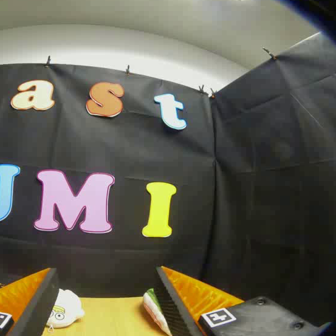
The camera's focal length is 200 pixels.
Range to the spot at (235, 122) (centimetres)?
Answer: The spot at (235, 122) sits 124.6 cm from the camera.
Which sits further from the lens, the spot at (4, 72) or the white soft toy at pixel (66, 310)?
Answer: Comparing how far the white soft toy at pixel (66, 310) and the spot at (4, 72) are from the camera, the farther is the spot at (4, 72).
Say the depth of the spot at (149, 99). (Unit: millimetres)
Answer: Measured from the camera, the spot at (149, 99) is 1165 mm away.
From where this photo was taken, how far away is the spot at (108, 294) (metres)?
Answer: The spot at (108, 294) sits 0.749 m from the camera.
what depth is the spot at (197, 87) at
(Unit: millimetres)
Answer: In this image, the depth of the spot at (197, 87) is roughly 1488 mm.
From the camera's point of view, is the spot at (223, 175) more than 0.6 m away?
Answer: Yep.
